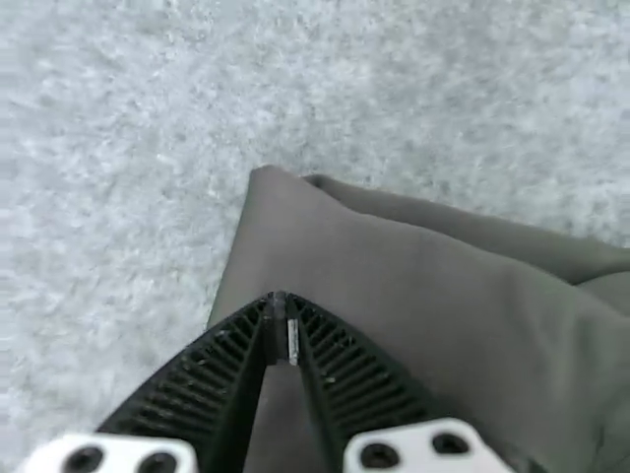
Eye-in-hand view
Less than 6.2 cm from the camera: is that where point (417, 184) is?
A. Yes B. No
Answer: B.
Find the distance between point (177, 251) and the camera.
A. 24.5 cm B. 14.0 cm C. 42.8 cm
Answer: B.
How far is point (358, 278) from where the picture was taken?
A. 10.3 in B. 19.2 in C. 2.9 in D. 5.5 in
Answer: D.
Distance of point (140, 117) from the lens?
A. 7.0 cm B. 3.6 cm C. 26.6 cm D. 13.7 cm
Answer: D.
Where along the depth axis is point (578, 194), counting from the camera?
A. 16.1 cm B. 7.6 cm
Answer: A.
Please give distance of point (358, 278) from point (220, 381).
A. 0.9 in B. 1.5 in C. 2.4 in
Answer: C.
